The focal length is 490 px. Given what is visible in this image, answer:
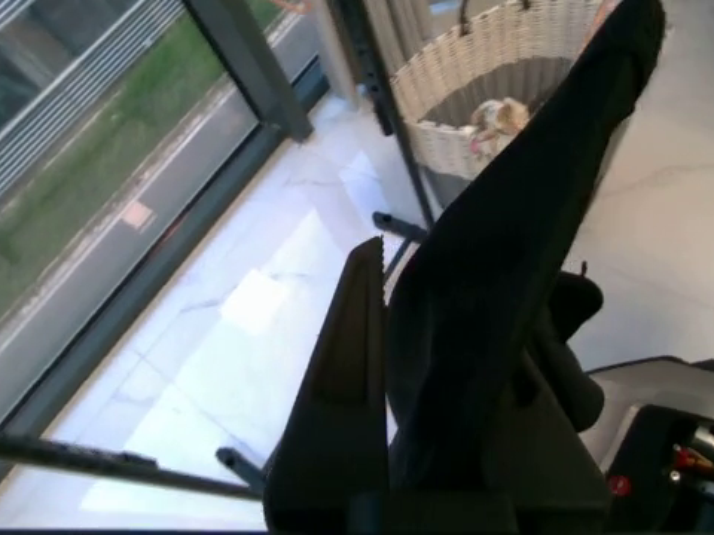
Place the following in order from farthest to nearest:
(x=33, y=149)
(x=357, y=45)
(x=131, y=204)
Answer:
(x=131, y=204)
(x=33, y=149)
(x=357, y=45)

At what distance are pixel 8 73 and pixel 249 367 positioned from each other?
2.943ft

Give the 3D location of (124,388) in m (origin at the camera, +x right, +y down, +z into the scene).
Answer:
(-0.676, 0.353, 1.408)

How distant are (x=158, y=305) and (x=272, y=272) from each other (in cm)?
39.0

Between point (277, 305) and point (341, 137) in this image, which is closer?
point (277, 305)

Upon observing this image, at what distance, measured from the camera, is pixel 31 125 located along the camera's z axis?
1172mm

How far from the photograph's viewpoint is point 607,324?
1.15 meters

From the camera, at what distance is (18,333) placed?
1316 mm

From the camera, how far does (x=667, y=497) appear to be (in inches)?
28.46

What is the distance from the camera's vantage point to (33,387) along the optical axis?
1.40 m

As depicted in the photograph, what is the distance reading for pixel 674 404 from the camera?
791 millimetres

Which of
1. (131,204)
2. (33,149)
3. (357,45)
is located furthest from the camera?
(131,204)

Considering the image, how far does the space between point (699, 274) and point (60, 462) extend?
132.4 cm

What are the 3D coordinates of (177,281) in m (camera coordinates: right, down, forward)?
(-0.572, 0.047, 1.554)

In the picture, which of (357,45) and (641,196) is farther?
(641,196)

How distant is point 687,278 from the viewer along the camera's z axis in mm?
1154

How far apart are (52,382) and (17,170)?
62.0 centimetres

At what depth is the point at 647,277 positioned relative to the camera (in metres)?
1.18

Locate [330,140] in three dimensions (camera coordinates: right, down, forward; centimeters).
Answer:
(-9.1, -43.5, 167.4)

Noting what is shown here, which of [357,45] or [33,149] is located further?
[33,149]

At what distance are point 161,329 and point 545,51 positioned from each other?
1297mm

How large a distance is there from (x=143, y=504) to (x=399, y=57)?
1.55 m

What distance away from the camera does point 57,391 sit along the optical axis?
4.583ft
